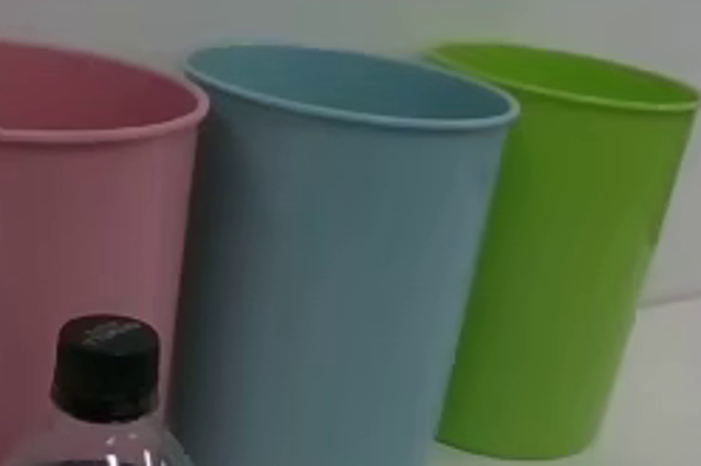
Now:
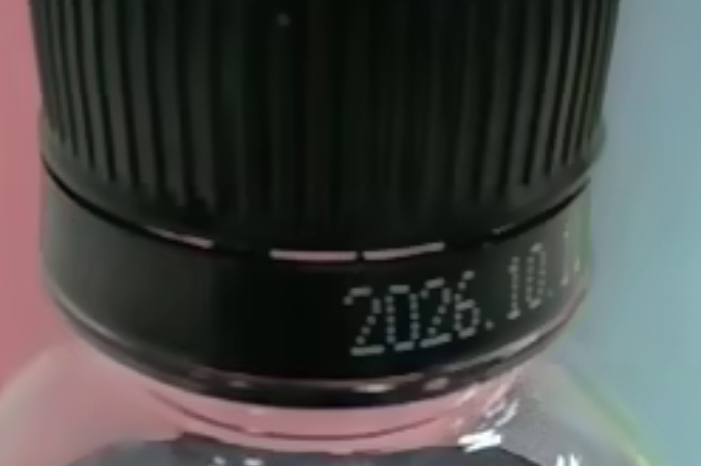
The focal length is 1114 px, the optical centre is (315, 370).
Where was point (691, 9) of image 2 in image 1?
[280, 289]
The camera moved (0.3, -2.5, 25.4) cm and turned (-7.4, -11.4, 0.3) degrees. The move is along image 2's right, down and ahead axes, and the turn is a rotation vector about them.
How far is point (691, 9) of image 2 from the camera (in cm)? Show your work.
Same point in image 1: (280, 289)
Lens distortion: small
Corrected for the turn = (280, 289) rotated by (7.4, 11.4, -0.3) degrees = (504, 139)
Shift in x = 504 - 691 = -187 px
Pixels from centre = 504 - 315 = 189 px
Depth = (focal length * move right - pixels from centre * move ahead) / shift = (1114 * 0.3 - 189 * 25.4) / (-187) = (334.2 - 4800.6) / (-187) = -4466.4 / (-187) = 23.9 cm
